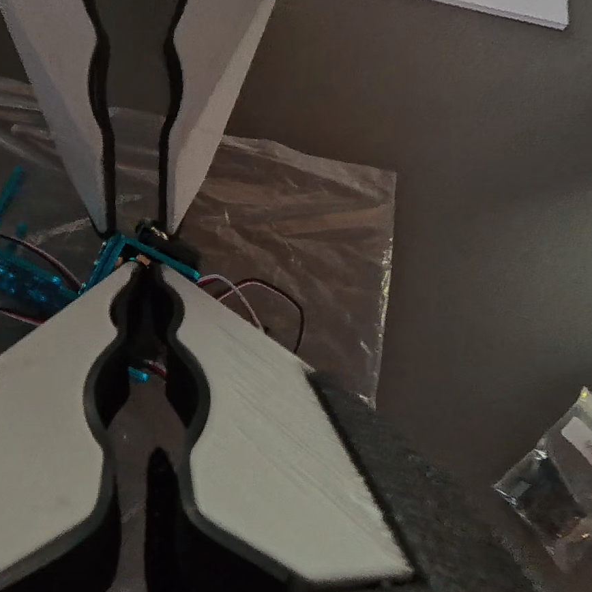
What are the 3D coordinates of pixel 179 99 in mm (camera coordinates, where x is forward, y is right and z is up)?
(141, -31, 50)

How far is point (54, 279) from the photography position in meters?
0.16

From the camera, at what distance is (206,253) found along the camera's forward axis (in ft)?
0.70

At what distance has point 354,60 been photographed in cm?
26.3

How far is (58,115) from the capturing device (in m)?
0.13

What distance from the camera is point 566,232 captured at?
0.912ft

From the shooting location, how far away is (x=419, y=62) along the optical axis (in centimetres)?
27.6

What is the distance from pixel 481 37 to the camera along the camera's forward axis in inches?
11.51

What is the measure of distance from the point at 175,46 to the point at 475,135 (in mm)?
175

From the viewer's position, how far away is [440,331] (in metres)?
0.24

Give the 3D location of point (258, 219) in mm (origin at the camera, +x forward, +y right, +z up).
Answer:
(225, -18, 30)

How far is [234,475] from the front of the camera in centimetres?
7.5

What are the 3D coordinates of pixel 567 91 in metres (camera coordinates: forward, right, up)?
(0.301, 0.117, 0.094)
